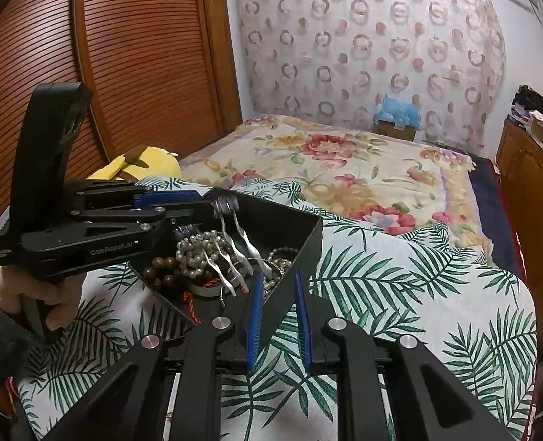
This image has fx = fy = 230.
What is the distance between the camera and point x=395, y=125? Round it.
146 centimetres
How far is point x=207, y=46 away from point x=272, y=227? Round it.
127 centimetres
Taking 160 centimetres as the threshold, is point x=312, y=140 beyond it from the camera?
no
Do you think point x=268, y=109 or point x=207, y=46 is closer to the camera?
point x=207, y=46
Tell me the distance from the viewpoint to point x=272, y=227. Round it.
23 centimetres
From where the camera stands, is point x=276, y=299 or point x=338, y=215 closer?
point x=276, y=299
